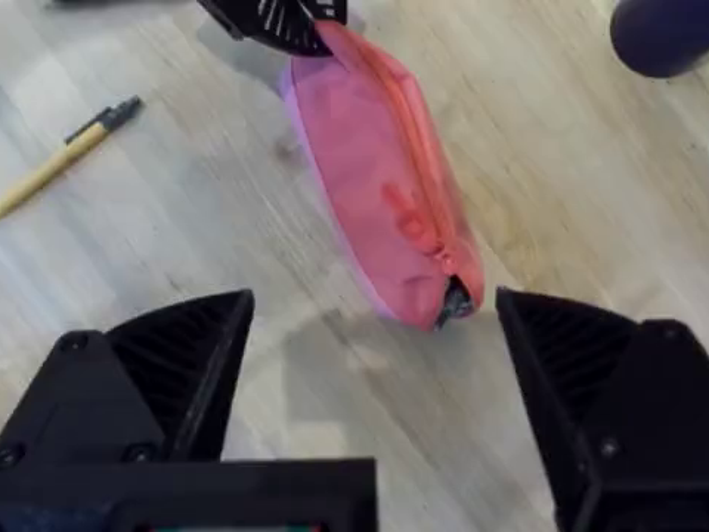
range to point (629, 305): 16.2 inches
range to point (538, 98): 16.5 inches
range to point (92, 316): 16.3 inches
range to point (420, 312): 14.1 inches
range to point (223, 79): 16.6 inches
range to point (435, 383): 16.2 inches
